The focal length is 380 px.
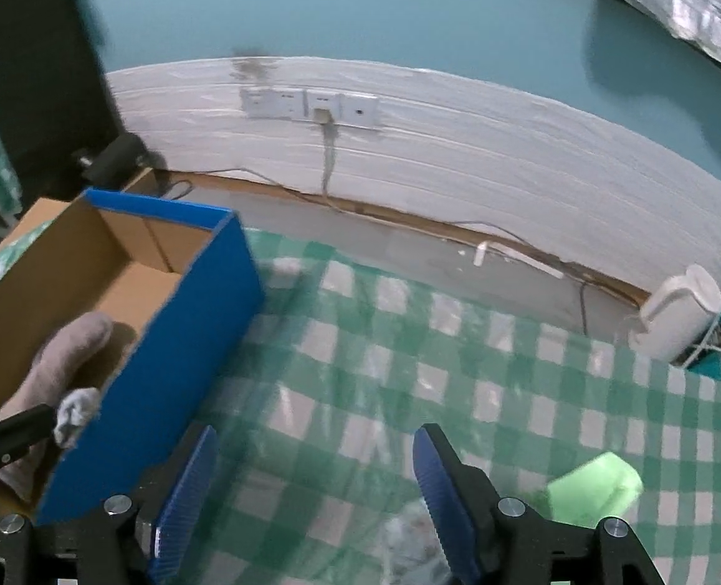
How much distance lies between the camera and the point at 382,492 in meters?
0.27

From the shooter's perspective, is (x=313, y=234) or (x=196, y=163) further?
(x=196, y=163)

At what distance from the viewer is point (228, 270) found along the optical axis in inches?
11.46

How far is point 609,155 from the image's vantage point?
0.63 metres

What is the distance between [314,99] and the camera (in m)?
0.79

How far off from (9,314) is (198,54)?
0.78m

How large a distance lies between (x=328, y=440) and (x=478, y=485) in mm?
219

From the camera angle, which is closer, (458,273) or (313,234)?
(458,273)

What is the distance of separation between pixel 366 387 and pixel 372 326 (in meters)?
0.06

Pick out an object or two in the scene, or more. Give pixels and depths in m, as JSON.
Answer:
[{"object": "crumpled grey-white cloth", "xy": [417, 566], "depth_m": 0.198}, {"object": "pale green block", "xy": [595, 488], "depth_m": 0.262}, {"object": "roll", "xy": [62, 361], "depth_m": 0.255}]

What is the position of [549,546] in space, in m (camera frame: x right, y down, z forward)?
(0.040, 0.049, 0.059)

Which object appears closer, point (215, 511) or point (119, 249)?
point (215, 511)

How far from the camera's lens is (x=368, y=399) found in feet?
1.00

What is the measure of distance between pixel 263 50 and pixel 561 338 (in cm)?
79.9

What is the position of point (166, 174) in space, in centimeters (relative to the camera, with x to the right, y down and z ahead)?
(-62.0, -40.5, 111.1)

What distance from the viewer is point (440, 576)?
19.8cm

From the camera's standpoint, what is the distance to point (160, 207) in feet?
1.01

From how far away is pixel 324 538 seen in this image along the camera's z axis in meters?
0.24
